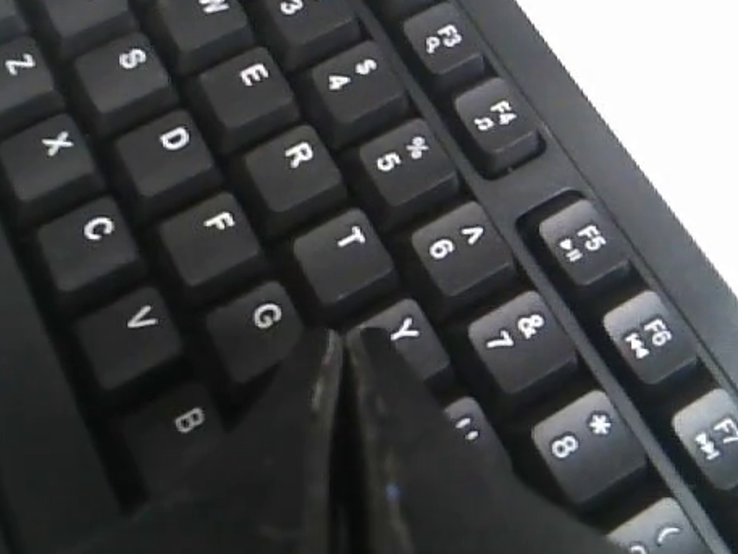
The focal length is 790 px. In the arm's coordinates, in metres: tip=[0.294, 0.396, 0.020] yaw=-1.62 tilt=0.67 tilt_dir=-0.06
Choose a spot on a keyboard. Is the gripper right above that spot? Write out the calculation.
Keyboard: pixel (165, 159)
Spot straight below the gripper: (340, 431)
Gap right in the picture: about -0.031 m
Gap up in the picture: about 0.048 m
Picture right, in the arm's axes = (cos(yaw), sin(yaw)) = (cos(-1.62), sin(-1.62)) = (-0.049, -0.999)
Picture up, in the arm's axes = (-sin(yaw), cos(yaw)) = (0.999, -0.049)
Move = gap right * picture right + gap up * picture up = -0.031 * (-0.049, -0.999) + 0.048 * (0.999, -0.049) = (0.049, 0.029) m
Target = tip + move = (0.294, 0.396) + (0.049, 0.029) = (0.343, 0.425) m
Length of the move = sqrt(0.049^2 + 0.029^2) = 0.057 m
Lined up (within 0.02 m)? 0.057 >= 0.02, so no
